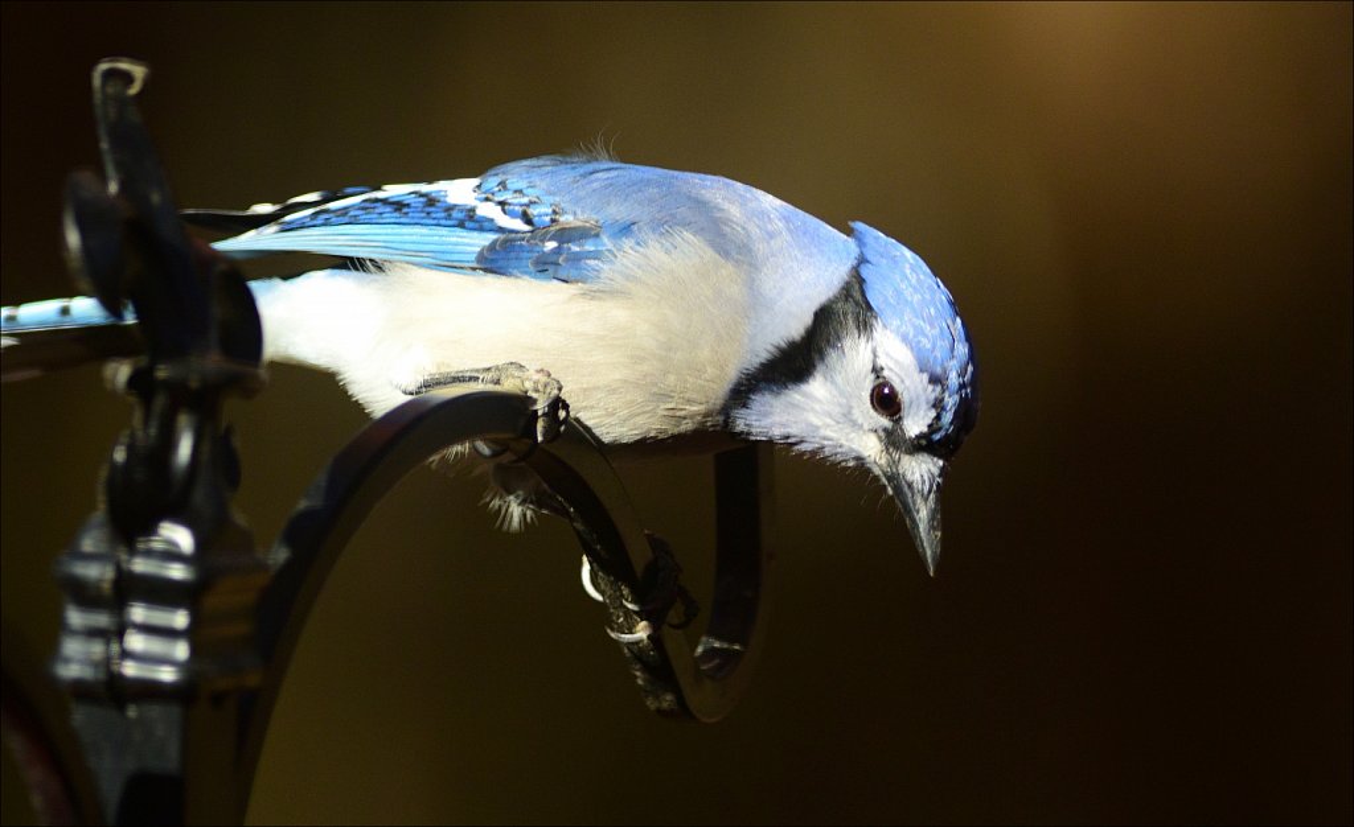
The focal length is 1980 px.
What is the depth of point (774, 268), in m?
0.532
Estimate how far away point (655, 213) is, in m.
0.545
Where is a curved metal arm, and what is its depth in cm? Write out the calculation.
Pixel: (593, 519)
Edge pixels: (291, 519), (763, 564)
Span in the image = sqrt((763 - 291)^2 + (564 - 519)^2) = 474 px
Physical span ≈ 10.2 cm
Depth = focal length * physical span / span in the image = 1980 * 10.2 / 474 = 42.6 cm
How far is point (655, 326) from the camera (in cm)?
51.7
